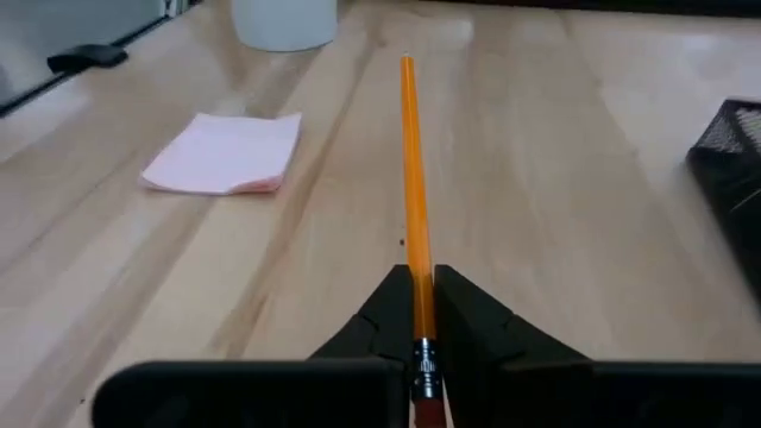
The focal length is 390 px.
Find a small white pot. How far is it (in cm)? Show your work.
Position in the image: (281, 25)
Opposite edges: (234, 25), (335, 25)
Size in the image = 335 − 234 = 101 px
Real size ≈ 9.2 cm
Depth = focal length × real size / size in the image = 390 × 9.2 / 101 = 35.5 cm
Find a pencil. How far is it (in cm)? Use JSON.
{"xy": [426, 381], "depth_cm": 7.9}
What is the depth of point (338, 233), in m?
0.19
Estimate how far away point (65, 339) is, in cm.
14.6
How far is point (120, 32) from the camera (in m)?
0.38
